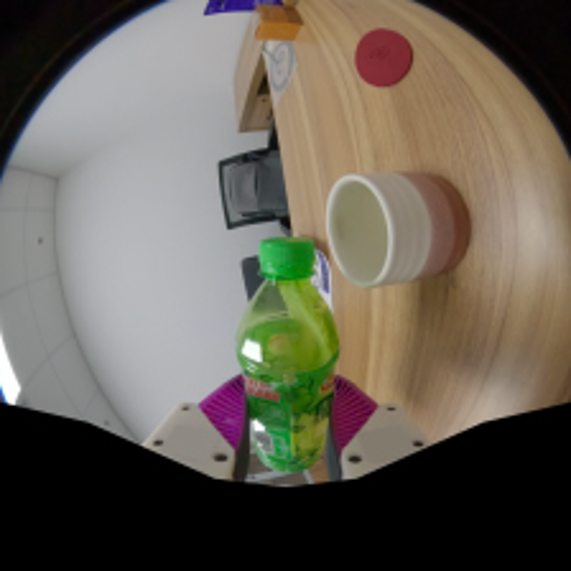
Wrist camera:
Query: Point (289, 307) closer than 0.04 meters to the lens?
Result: No
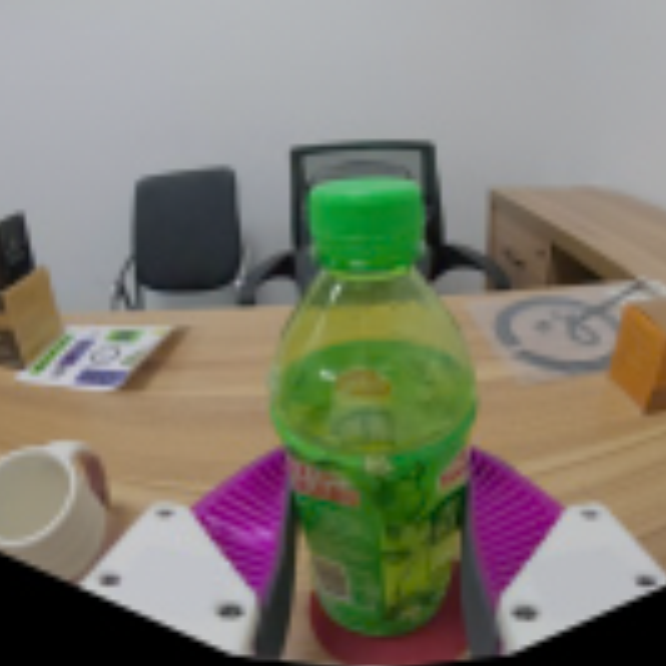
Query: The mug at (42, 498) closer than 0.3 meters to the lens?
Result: Yes
